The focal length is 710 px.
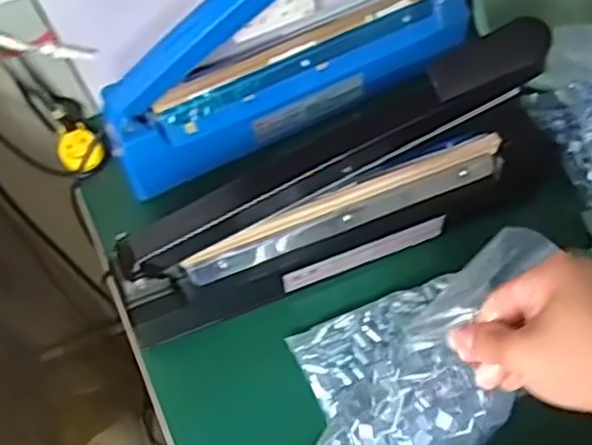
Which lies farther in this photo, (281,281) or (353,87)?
(353,87)

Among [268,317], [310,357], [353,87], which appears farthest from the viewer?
[268,317]

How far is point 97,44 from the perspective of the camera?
75.0 cm

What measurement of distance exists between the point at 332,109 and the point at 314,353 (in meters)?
0.27

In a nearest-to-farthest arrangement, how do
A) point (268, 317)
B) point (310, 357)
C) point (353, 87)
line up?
point (310, 357), point (353, 87), point (268, 317)

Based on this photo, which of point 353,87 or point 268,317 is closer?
point 353,87

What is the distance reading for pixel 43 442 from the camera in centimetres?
123.1

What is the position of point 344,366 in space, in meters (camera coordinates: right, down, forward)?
(0.048, 0.140, 0.680)

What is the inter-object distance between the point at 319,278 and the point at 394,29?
0.27 metres

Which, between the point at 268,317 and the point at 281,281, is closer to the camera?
the point at 281,281

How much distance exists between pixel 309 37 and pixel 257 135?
0.11 meters

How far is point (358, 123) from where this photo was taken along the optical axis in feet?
2.67

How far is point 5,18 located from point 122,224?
0.23 meters

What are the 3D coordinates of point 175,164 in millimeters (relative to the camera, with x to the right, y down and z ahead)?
(-119, -55, 757)

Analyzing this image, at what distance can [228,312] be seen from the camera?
68.6 cm

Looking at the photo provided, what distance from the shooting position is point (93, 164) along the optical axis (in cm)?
80.2

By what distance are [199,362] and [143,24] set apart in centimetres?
34.4

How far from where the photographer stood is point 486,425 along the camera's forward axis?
0.50 m

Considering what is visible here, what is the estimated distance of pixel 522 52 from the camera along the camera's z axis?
1.801 ft

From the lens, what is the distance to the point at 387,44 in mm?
778

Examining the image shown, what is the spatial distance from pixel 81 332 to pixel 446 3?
0.82 m

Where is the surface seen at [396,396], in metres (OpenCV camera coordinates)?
(0.073, 0.126, 0.500)

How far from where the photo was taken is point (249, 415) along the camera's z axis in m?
0.77
